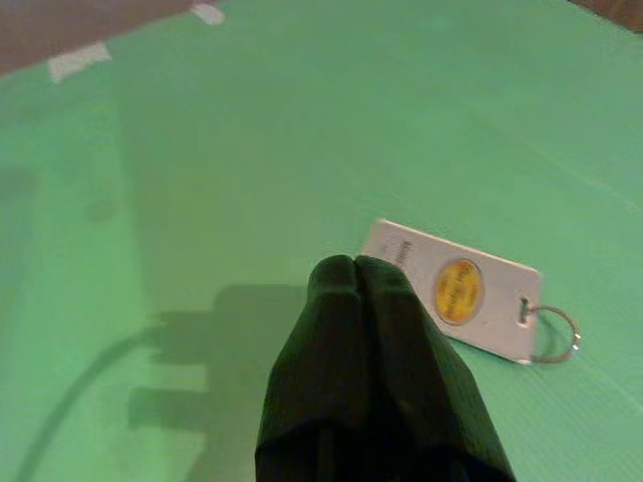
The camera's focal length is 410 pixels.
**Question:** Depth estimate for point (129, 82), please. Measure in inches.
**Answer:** 11.9 in.

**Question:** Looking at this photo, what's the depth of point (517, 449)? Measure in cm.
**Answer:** The camera is 16.2 cm from point (517, 449).

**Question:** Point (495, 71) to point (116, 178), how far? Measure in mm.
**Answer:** They're about 262 mm apart.

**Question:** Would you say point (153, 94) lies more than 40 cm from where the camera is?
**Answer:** No.

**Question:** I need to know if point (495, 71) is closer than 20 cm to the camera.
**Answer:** No.

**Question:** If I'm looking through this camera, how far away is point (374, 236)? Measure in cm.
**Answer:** Looks like 21.7 cm.

